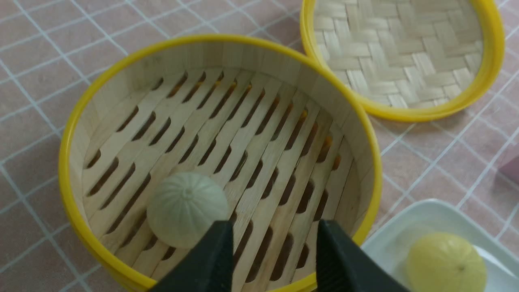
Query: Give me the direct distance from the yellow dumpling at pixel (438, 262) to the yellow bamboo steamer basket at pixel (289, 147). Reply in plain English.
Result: Between the yellow dumpling at pixel (438, 262) and the yellow bamboo steamer basket at pixel (289, 147), the distance is 14.1 cm.
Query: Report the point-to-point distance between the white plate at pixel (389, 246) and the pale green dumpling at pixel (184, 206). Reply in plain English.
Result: Measured in 3D, the distance from the white plate at pixel (389, 246) to the pale green dumpling at pixel (184, 206) is 16.3 cm.
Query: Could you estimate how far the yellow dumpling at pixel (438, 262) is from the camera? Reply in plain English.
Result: The yellow dumpling at pixel (438, 262) has a depth from the camera of 26.0 cm.
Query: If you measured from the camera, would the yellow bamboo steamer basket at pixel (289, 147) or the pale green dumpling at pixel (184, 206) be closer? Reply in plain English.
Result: Of the two, the yellow bamboo steamer basket at pixel (289, 147) and the pale green dumpling at pixel (184, 206), the one nearest the camera is the pale green dumpling.
